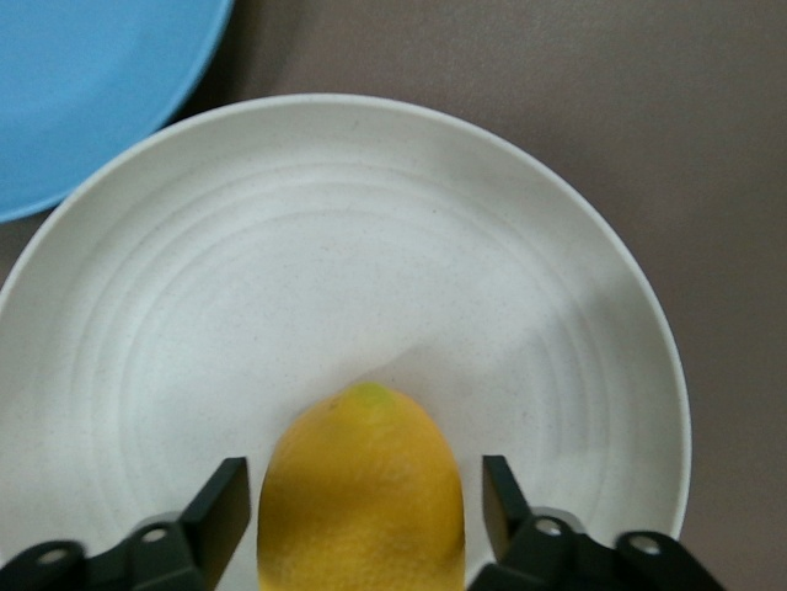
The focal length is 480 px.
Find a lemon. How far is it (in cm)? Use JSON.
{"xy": [362, 511], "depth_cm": 12.0}
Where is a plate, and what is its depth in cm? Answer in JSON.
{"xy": [288, 249], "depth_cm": 16.1}
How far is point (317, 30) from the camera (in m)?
0.156
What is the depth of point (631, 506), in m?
0.156
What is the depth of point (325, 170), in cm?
15.0
